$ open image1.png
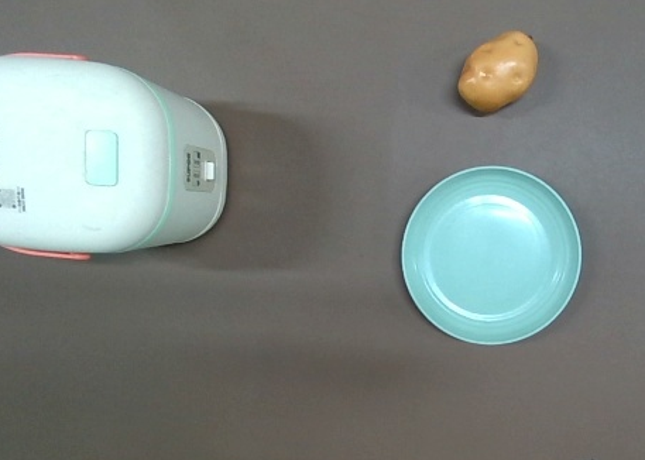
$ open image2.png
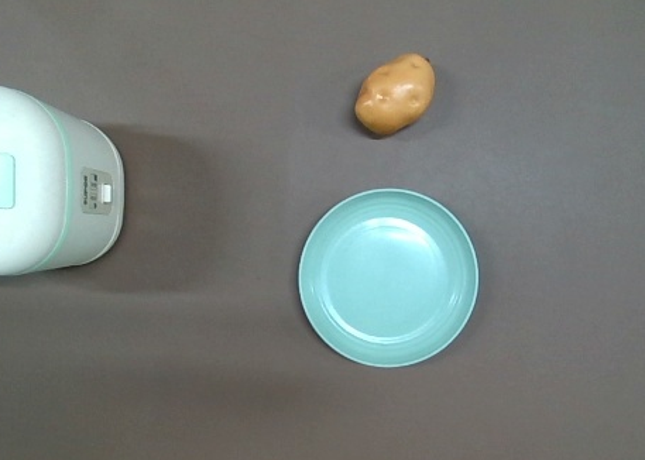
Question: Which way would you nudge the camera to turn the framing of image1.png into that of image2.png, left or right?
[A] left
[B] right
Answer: B

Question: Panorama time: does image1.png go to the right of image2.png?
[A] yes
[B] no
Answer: B

